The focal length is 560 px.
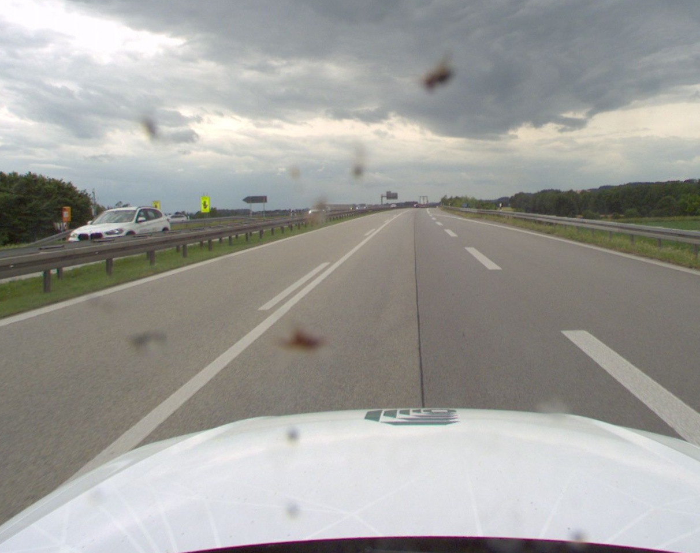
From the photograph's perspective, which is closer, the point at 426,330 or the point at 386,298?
the point at 426,330

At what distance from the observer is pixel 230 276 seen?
39.9 feet

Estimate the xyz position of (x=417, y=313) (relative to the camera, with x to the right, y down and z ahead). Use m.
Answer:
(0.95, 0.48, 7.68)

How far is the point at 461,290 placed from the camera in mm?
9422

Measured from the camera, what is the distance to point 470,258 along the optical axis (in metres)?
14.7

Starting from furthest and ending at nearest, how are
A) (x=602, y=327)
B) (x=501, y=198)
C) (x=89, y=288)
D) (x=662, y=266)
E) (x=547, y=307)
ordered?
(x=501, y=198) > (x=662, y=266) > (x=89, y=288) > (x=547, y=307) > (x=602, y=327)

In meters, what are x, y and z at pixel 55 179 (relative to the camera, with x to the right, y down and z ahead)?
(-24.69, -8.30, 49.42)

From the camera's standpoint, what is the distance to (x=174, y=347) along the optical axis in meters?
6.22

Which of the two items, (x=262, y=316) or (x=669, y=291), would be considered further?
(x=669, y=291)

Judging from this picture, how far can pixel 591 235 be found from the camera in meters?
19.6

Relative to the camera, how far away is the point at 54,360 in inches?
238

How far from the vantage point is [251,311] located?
27.1ft

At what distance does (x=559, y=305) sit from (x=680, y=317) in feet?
5.19

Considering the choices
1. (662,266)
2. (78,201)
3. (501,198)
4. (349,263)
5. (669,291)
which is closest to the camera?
(669,291)

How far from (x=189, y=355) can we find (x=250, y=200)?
73.6m

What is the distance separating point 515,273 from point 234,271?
619 centimetres

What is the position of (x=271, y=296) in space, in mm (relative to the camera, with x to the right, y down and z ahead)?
(-1230, 284, 9393)

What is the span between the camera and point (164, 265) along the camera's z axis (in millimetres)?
13817

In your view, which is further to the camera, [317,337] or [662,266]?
[662,266]

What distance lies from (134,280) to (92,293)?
4.96ft

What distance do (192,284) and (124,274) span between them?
2462 millimetres

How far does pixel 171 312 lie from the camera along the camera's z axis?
8330mm

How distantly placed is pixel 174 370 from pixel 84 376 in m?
0.73
